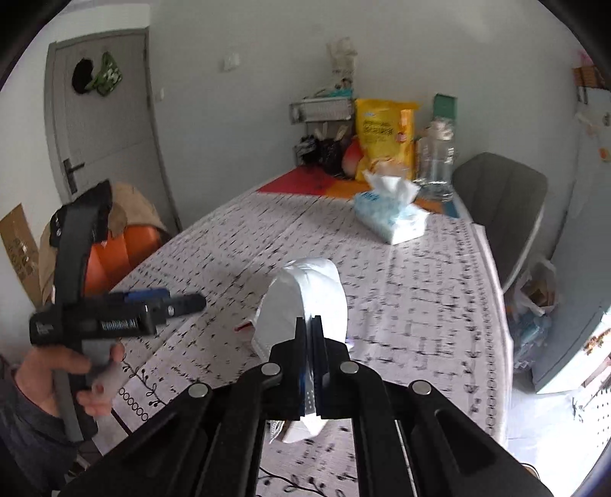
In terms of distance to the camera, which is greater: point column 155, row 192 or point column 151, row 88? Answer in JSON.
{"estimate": "point column 155, row 192"}
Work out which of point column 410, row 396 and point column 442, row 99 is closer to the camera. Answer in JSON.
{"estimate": "point column 410, row 396"}
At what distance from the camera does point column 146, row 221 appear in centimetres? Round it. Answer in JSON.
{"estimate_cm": 59}
